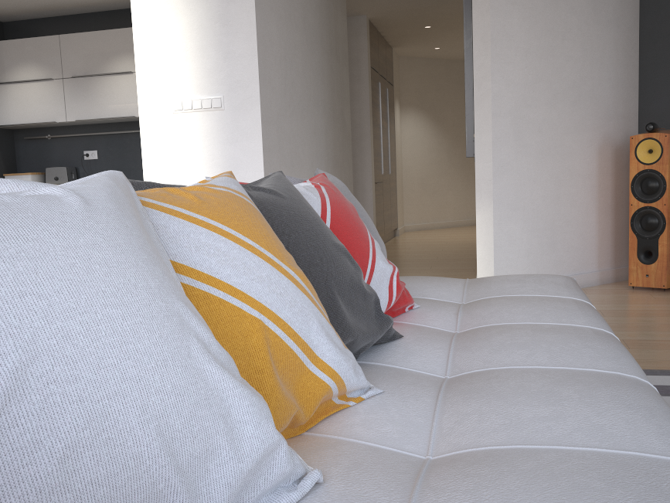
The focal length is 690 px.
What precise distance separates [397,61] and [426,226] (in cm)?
240

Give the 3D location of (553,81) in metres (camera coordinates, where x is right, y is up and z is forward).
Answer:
(1.40, 1.09, 4.42)

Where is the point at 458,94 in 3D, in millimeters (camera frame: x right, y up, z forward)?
(1861, 2361, 10362)

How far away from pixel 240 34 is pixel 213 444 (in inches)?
136

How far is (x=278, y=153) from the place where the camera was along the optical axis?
4.16 metres

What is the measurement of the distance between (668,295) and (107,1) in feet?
17.2

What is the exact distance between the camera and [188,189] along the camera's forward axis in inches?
44.4

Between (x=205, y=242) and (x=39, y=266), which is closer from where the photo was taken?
(x=39, y=266)

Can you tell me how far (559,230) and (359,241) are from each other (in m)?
3.14

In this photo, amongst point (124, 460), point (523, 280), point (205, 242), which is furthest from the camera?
point (523, 280)

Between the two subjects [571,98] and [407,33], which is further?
[407,33]

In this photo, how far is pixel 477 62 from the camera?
422cm

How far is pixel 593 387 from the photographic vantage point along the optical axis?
3.95 feet

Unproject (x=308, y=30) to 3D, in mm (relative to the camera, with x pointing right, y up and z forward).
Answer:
(-188, 1575, 4902)

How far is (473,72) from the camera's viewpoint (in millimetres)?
4312

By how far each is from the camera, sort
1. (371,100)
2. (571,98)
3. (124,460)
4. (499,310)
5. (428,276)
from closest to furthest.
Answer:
(124,460) → (499,310) → (428,276) → (571,98) → (371,100)

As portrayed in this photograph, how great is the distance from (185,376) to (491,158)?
3739 millimetres

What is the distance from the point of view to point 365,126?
7.33m

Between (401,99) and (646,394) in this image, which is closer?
(646,394)

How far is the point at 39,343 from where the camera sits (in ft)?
1.93

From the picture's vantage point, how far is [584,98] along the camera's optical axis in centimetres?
459

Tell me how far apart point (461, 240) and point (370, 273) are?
22.2 feet

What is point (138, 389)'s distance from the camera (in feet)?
2.09
